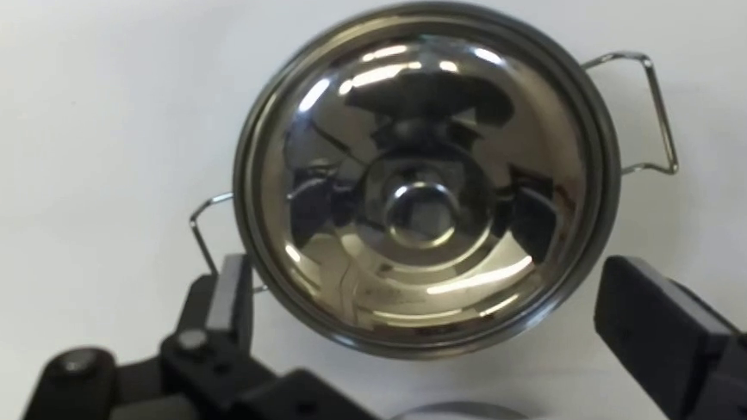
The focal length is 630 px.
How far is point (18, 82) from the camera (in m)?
0.217
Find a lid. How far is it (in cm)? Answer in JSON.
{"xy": [345, 274], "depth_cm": 17.3}
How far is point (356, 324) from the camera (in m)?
0.175
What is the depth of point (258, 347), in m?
0.241
